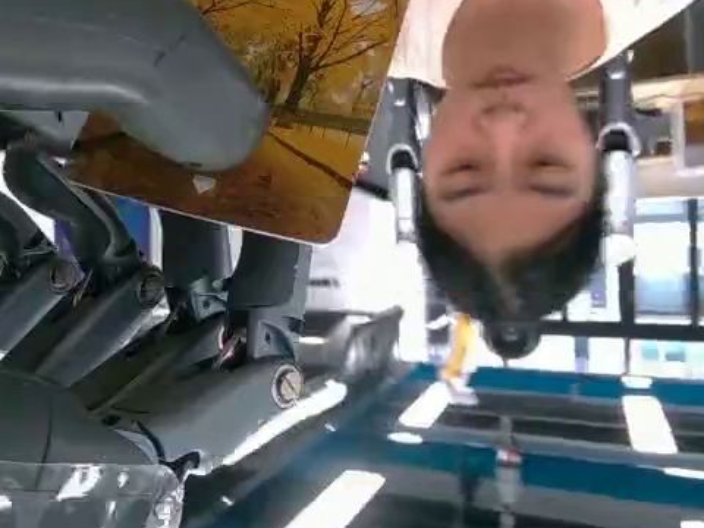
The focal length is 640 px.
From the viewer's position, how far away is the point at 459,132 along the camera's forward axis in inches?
22.72

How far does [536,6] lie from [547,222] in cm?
21.8

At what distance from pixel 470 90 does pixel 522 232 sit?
13.5cm

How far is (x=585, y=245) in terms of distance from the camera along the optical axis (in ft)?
1.910

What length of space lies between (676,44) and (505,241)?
6.810ft

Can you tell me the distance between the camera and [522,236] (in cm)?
56.7

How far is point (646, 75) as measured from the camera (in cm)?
233.8

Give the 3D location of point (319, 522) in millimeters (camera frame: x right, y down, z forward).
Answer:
(-176, 1298, 3217)

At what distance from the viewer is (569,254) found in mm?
577

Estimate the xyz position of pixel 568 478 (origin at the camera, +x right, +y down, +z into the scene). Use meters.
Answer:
(1.267, 1.286, 4.076)

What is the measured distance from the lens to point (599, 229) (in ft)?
1.936

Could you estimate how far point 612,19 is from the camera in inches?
26.40

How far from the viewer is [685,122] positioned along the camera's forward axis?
2.564m

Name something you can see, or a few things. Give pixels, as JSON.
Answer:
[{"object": "card", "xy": [270, 60]}]
